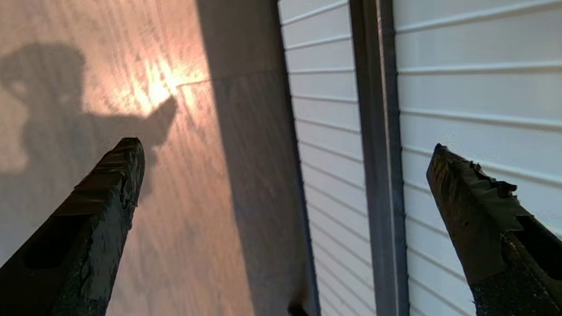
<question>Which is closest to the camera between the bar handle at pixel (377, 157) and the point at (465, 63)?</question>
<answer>point at (465, 63)</answer>
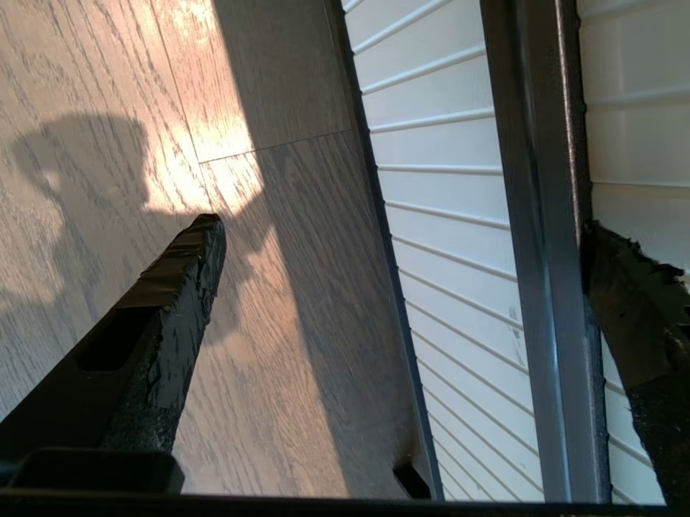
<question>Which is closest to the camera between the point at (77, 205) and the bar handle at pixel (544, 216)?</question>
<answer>bar handle at pixel (544, 216)</answer>
